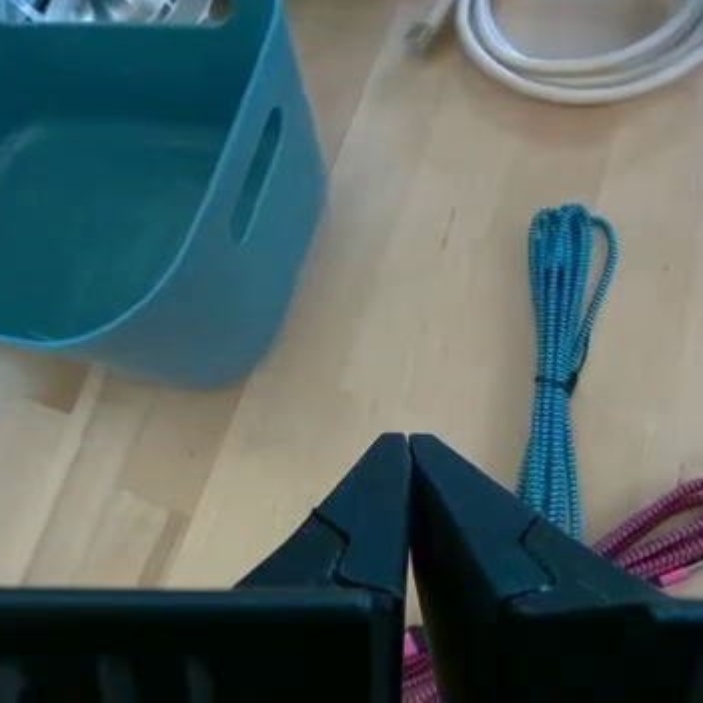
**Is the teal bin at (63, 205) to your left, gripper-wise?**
Yes.

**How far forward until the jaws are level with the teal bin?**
~319 millimeters.

